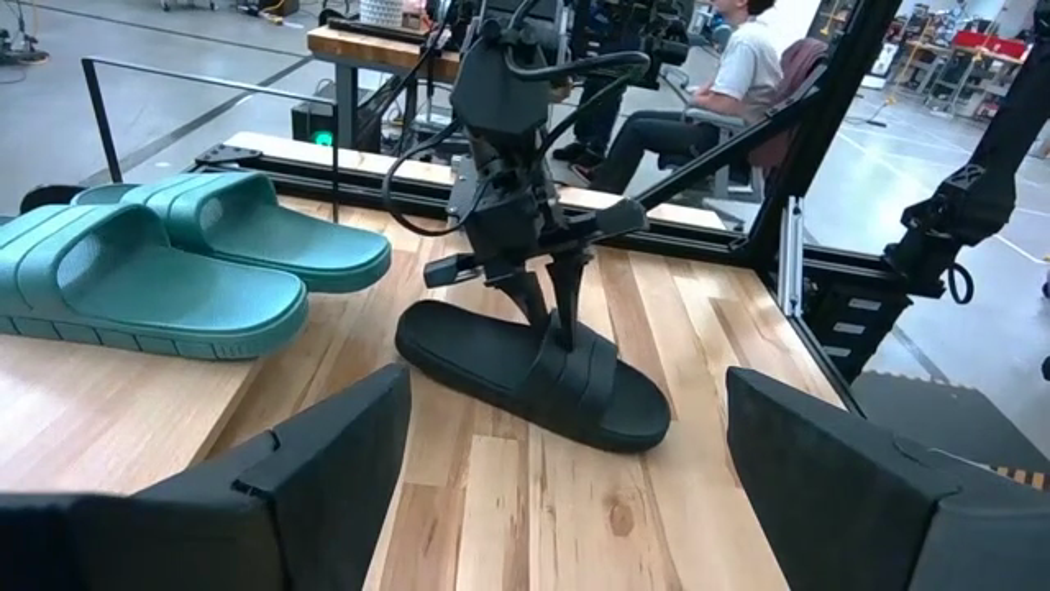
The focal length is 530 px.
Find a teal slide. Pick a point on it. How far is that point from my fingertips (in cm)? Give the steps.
Where the fingertips would meet: pixel (577, 392), depth ≈ 11.0 cm
Teal slide: pixel (227, 222), depth ≈ 44.2 cm
Forward = object depth - fingertip depth = 44.2 - 11.0 = 33.2 cm
Right of the fingertips ≈ -26.2 cm
Down from the fingertips ≈ -8.4 cm
Distance = √(forward² + right² + down²) = √(33.2² + (-26.2)² + (-8.4)²) = 43.1 cm
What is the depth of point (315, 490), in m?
0.067
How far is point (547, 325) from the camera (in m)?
0.448
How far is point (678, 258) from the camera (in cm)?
72.4
